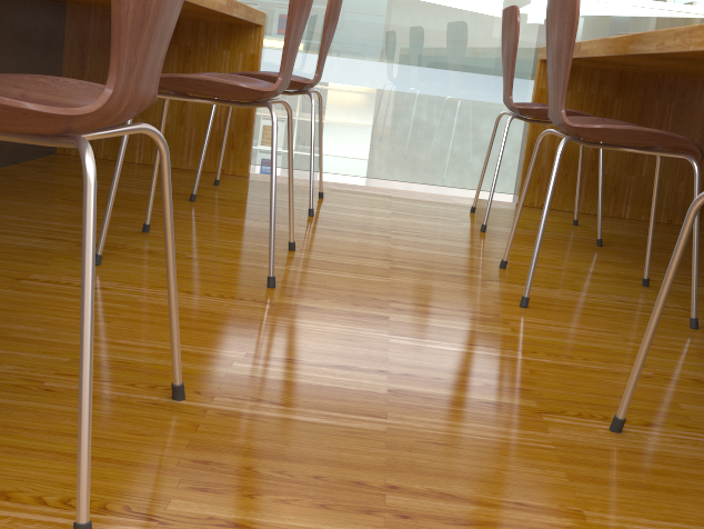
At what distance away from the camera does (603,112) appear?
371cm

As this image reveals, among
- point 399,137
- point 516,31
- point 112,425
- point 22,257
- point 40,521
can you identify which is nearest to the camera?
point 40,521

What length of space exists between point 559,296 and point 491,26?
1.76 m

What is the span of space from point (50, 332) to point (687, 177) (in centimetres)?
286

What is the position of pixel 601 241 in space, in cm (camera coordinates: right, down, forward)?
(77, -7, 303)

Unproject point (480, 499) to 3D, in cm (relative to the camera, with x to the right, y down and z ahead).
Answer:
(14, 26, 112)

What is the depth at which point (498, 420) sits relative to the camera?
1383mm

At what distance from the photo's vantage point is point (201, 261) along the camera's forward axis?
84.8 inches

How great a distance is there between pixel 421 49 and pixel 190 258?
1.85 m

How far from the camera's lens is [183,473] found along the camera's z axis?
3.58 ft

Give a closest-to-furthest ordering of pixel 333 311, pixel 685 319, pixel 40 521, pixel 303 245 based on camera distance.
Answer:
pixel 40 521, pixel 333 311, pixel 685 319, pixel 303 245

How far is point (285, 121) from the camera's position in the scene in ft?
12.3

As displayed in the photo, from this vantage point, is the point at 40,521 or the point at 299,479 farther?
the point at 299,479

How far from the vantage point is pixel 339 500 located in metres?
1.07

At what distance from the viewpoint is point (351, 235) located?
107 inches

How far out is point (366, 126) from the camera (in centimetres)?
377

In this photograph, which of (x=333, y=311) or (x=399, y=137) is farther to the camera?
(x=399, y=137)

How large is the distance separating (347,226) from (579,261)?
0.66 meters

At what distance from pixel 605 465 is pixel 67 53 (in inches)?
114

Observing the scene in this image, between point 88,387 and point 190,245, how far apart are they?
1427 mm

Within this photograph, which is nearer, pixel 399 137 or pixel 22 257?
pixel 22 257

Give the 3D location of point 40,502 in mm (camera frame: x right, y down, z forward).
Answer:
(-310, 237, 986)

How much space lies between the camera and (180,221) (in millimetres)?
2597
